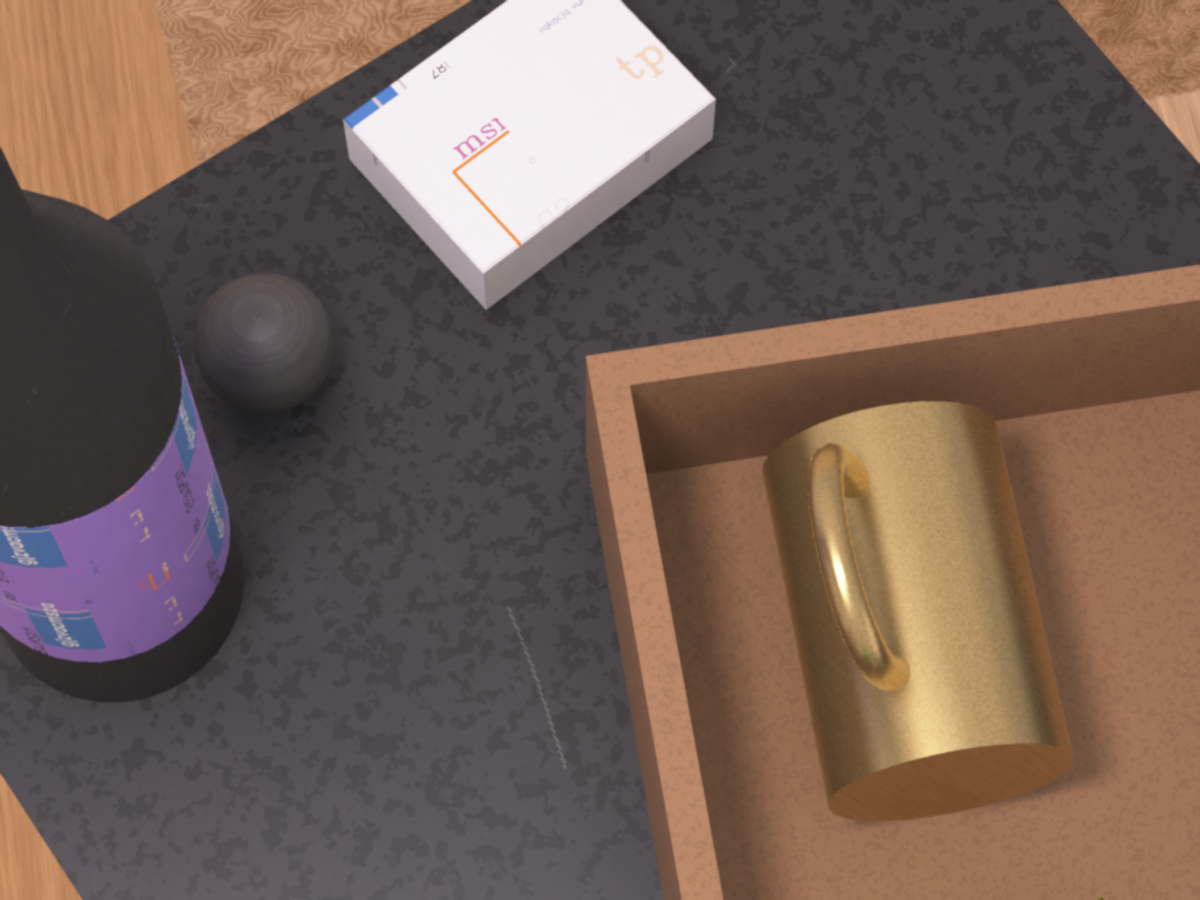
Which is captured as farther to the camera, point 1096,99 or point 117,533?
point 1096,99

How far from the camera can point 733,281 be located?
94.6 centimetres

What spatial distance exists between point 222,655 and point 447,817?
8.5cm

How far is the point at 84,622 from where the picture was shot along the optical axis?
82.4cm

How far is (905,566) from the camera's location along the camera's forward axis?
0.833 meters

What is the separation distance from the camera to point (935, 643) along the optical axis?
32.44 inches

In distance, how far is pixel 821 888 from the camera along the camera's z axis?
2.854ft

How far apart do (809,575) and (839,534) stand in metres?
0.048

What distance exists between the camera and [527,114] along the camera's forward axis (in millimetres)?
936

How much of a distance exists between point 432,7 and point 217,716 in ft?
1.846

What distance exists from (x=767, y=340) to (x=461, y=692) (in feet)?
0.467

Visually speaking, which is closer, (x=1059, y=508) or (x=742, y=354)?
(x=742, y=354)

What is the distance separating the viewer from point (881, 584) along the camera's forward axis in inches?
32.79

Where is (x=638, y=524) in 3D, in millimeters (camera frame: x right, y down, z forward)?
(11, 21, 835)

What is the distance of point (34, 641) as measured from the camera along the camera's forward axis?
848 millimetres

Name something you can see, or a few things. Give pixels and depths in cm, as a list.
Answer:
- box [528,135]: 93.3 cm

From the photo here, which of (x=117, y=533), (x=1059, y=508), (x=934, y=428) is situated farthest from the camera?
(x=1059, y=508)

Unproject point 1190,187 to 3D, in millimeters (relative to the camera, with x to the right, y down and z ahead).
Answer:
(189, -84, 959)
